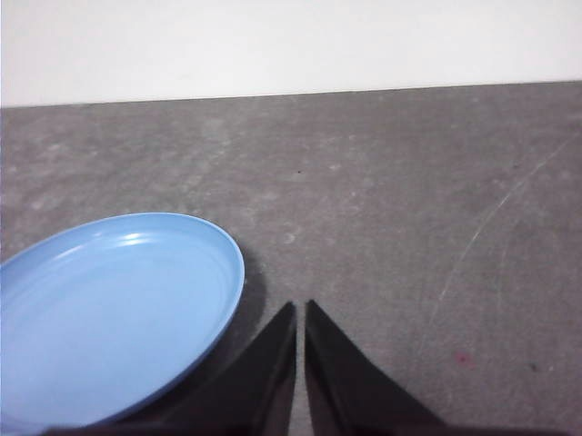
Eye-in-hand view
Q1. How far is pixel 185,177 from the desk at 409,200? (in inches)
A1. 10.0 inches

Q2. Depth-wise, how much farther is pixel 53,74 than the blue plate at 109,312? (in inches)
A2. 17.4 inches

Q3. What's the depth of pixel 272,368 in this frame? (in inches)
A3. 3.3 inches

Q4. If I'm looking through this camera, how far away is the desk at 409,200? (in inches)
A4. 15.4 inches

